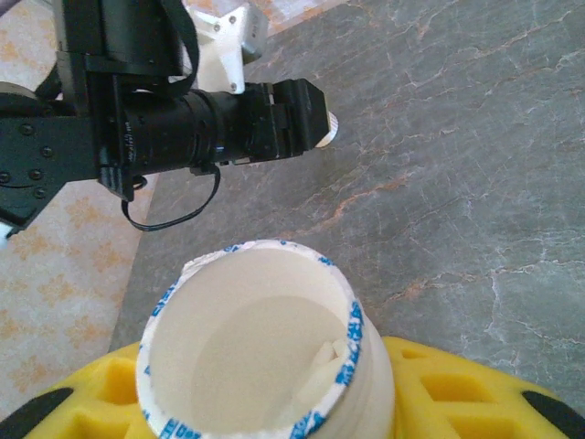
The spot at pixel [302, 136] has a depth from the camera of 31 cm.
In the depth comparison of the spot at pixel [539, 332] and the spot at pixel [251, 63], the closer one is the spot at pixel [539, 332].
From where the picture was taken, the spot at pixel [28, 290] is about 60 cm away.
